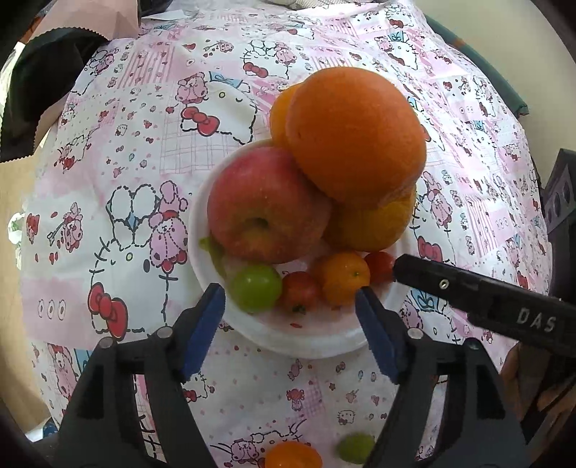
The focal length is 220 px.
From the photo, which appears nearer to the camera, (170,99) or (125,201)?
(125,201)

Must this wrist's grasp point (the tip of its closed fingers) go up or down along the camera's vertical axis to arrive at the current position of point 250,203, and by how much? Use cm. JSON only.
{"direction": "up", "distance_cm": 5.0}

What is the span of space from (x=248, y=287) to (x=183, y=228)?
7.7cm

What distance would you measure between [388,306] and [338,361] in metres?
0.064

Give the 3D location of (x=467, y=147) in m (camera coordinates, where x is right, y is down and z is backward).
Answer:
(0.389, -0.182, -0.343)

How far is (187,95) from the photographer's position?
21.9 centimetres

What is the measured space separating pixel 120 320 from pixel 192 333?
4.27 inches

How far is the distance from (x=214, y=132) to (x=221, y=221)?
0.426 feet

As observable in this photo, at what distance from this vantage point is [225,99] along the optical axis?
228mm

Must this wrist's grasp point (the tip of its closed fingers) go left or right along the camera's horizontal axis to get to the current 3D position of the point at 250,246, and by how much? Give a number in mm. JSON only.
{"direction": "left", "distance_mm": 25}

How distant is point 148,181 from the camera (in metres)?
0.172

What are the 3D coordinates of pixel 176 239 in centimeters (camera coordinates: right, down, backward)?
(-9.0, 0.7, -16.2)

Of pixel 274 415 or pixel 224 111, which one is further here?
pixel 224 111

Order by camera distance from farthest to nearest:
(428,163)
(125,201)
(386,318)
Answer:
(428,163) → (125,201) → (386,318)

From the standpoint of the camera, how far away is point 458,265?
9.11 inches

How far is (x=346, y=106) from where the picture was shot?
0.258ft

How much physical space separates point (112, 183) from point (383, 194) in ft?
0.736

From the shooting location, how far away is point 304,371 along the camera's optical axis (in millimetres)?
154

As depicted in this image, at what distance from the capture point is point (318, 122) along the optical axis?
8.7 centimetres

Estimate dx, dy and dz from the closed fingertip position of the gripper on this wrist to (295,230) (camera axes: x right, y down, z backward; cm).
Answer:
(0.4, -3.5, -0.5)

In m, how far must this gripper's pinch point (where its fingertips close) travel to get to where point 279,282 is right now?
0.019

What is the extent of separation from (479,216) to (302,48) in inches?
17.44

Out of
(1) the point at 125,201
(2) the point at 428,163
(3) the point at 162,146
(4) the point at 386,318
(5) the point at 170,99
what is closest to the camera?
(4) the point at 386,318

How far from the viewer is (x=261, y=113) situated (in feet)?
0.759

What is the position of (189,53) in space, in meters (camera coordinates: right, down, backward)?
(-0.164, -0.291, -0.248)

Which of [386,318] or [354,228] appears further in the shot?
[354,228]

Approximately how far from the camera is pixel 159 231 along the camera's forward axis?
0.161 metres
